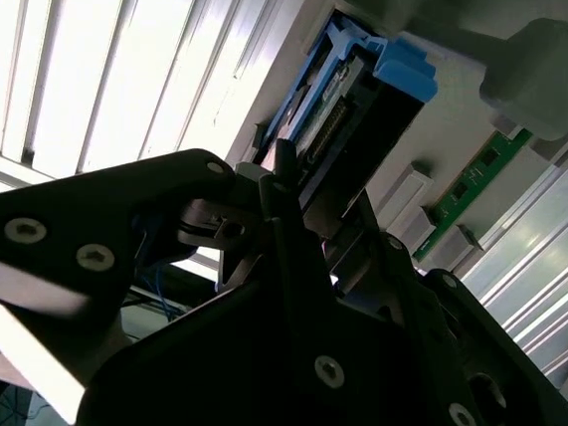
The point at [17, 75] sits 26 centimeters from the camera.
The estimated depth of the point at [26, 37] from the camera is 25 centimeters.
Checking the point at [88, 23] against the point at [117, 246], the farther from the camera turns out to be the point at [88, 23].
The point at [351, 379] appears at a camera distance of 7 centimeters.
